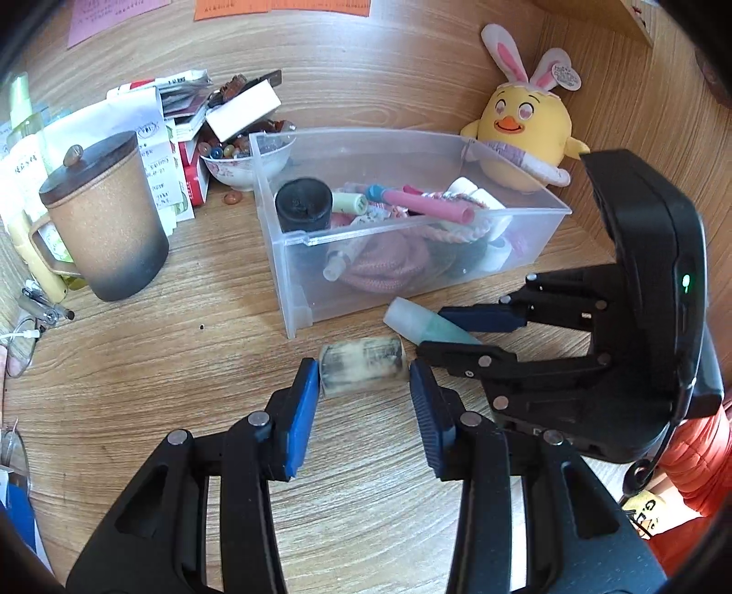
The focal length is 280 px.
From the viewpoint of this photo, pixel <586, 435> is 2.9 inches away.
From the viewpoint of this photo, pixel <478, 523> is 1.6 inches away.
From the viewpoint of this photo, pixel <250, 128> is 9.4 inches away.
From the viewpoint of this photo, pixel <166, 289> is 7.1 inches away.
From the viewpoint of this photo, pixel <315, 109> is 11.8 inches away.
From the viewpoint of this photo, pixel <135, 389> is 5.0 inches away.
